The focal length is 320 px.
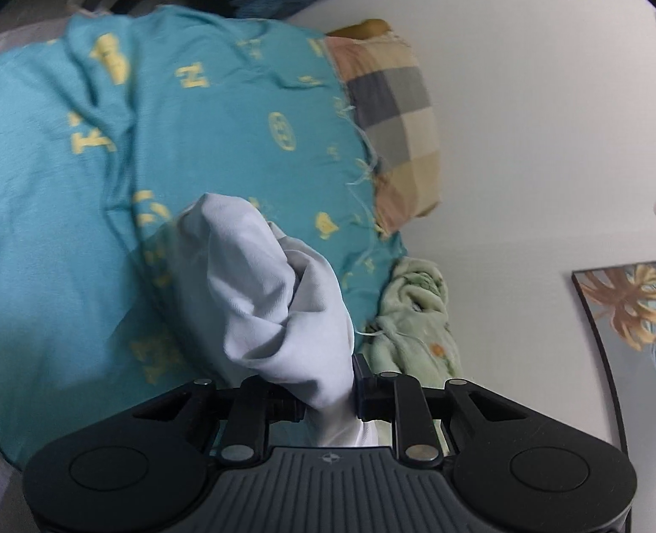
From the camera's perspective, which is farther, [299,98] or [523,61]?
[523,61]

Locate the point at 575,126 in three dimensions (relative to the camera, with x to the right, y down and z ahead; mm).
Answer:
(1059, -632, 943)

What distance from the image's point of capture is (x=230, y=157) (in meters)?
0.361

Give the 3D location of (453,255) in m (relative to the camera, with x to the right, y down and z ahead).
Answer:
(0.622, -0.061, 1.482)

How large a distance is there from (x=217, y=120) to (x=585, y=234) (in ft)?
5.508

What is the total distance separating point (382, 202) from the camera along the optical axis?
1.027 m

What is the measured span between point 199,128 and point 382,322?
1.983 feet

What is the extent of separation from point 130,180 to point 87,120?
0.220 ft

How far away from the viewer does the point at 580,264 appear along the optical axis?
3.599ft

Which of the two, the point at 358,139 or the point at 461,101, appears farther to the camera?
the point at 461,101

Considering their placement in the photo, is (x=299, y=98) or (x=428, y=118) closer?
(x=299, y=98)

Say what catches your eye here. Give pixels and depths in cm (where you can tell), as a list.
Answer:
- checked pillow (391,114): 93.4 cm
- white garment (281,304)
- teal bedspread (210,118): 33.0 cm
- green blanket (417,313)

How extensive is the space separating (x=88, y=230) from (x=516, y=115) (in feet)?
4.600

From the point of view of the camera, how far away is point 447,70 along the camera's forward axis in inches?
39.26

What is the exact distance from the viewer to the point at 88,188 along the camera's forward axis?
0.598 feet

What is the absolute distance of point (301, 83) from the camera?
56.0cm

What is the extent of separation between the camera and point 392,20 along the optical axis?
0.929 m

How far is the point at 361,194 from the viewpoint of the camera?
2.816ft
